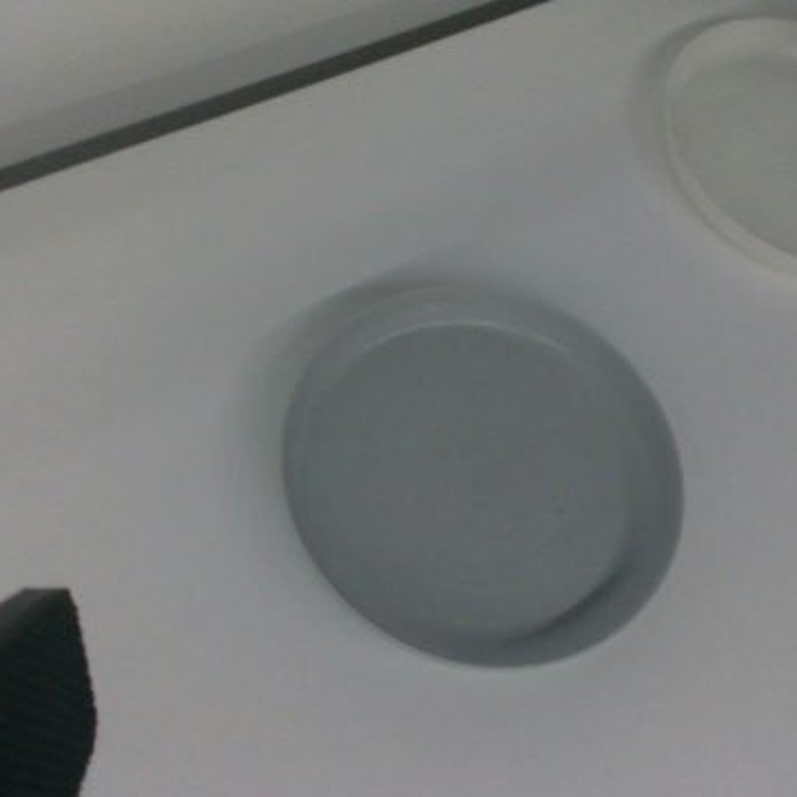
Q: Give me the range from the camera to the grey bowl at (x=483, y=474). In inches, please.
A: 18.1 in
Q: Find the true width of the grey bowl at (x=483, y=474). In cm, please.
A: 18.6 cm
